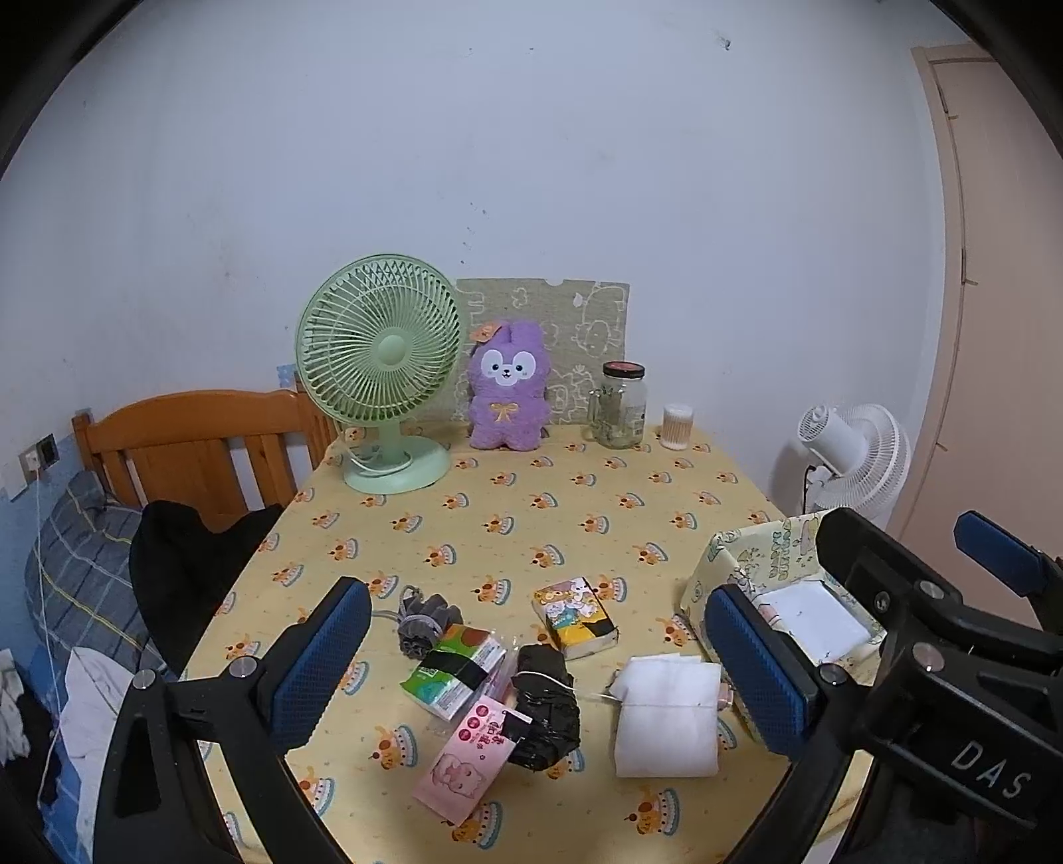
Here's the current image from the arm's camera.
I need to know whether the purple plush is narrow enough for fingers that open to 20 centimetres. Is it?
Yes.
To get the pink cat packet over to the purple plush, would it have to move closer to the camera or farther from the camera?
Farther.
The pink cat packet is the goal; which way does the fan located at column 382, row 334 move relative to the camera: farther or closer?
Closer.
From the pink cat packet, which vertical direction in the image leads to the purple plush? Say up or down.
Up.
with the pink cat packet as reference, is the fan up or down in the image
Up.
